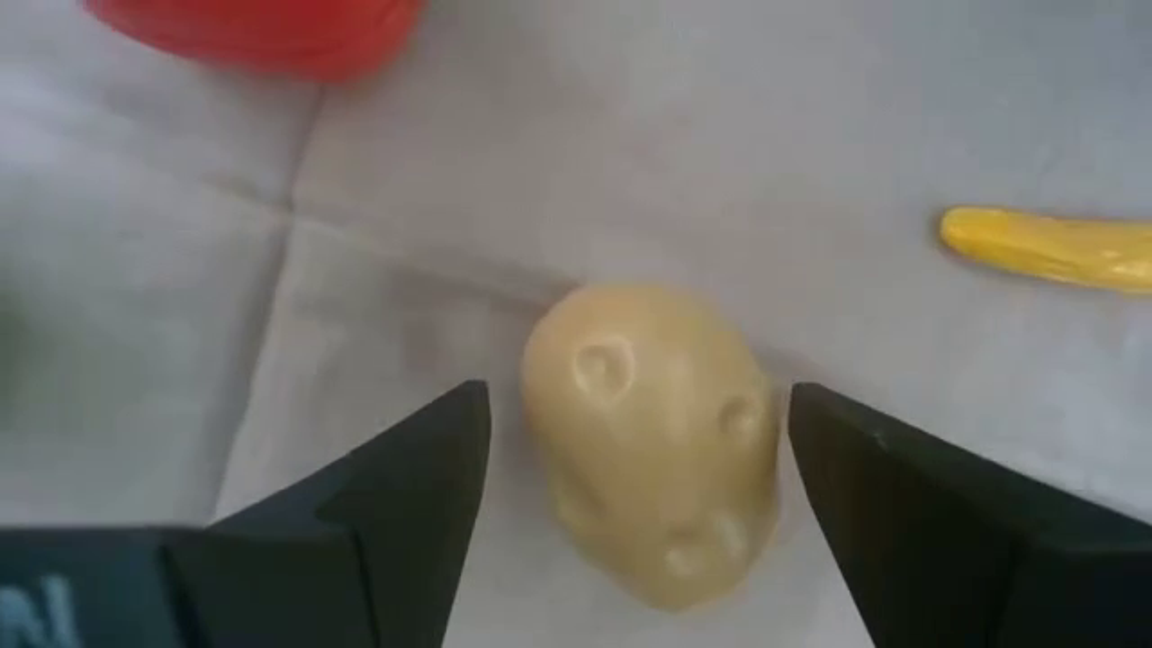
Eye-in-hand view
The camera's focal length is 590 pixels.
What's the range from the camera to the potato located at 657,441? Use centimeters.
approx. 9.5 centimeters
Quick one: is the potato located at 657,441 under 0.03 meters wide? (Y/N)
N
